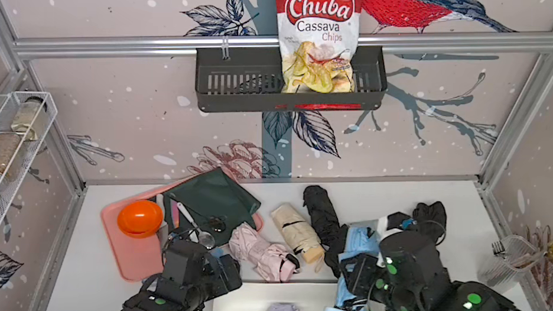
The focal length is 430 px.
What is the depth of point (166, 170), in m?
1.251
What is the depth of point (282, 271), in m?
0.986
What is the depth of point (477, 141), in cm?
121.2
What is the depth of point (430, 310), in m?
0.557
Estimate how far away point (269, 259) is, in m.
0.998
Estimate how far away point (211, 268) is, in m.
0.790
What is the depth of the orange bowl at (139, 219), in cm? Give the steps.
Edge pixels: (117, 219), (161, 219)
True span ≈ 10.8 cm
Span in pixels = 161 − 117 = 44 px
Depth = focal length × true span ÷ span in pixels = 430 × 10.8 ÷ 44 = 105.5 cm
